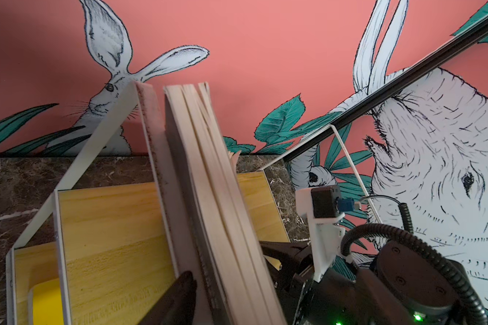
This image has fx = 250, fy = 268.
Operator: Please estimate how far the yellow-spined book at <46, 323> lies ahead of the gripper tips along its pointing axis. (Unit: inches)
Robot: 3.9
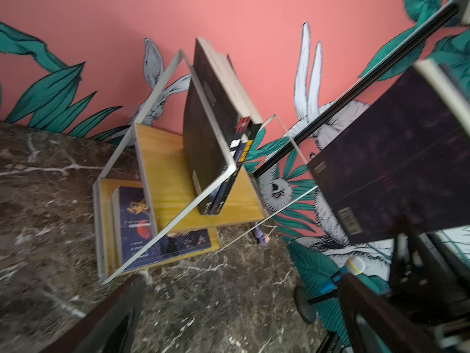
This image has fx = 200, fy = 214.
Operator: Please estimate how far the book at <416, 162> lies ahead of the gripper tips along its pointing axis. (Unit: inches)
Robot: 5.1
